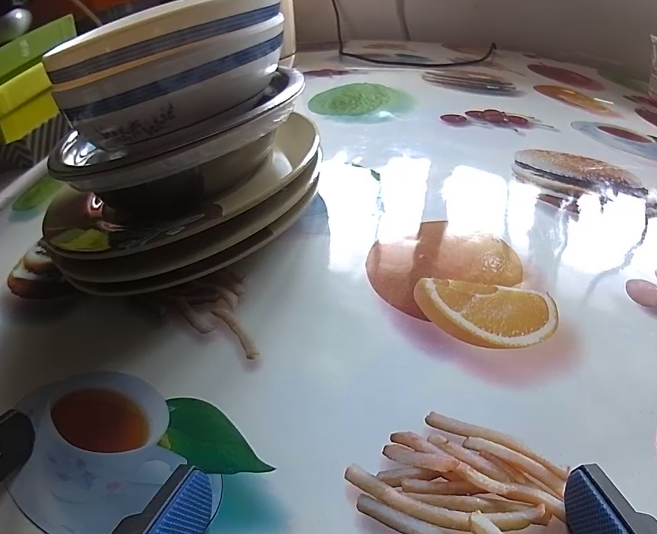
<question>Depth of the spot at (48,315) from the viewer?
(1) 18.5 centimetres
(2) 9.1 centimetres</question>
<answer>1</answer>
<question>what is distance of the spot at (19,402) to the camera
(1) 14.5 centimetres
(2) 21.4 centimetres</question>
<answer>1</answer>
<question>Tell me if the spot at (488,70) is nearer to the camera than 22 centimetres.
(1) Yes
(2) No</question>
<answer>2</answer>
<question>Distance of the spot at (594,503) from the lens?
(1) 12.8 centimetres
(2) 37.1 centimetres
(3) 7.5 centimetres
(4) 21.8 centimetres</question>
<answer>3</answer>
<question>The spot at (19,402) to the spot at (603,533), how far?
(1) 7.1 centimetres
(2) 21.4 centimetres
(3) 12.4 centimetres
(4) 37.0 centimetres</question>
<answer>2</answer>
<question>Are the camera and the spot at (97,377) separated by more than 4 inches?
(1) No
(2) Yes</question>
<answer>2</answer>
